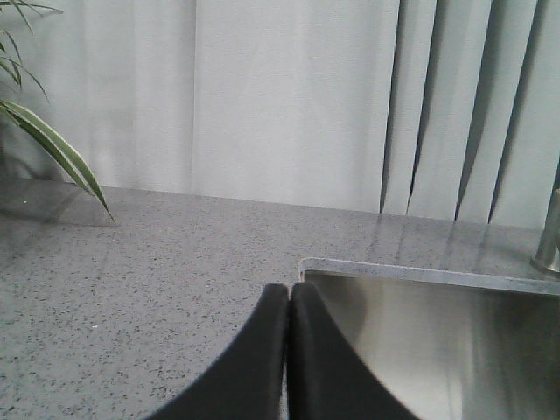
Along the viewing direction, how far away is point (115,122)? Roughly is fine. I'd estimate 60 centimeters.
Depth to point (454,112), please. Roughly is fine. It's roughly 58 centimeters from the lens.
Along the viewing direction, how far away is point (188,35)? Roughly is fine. 56 centimeters from the camera.
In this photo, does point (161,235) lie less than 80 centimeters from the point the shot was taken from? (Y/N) Y
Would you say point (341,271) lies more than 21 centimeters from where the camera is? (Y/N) Y
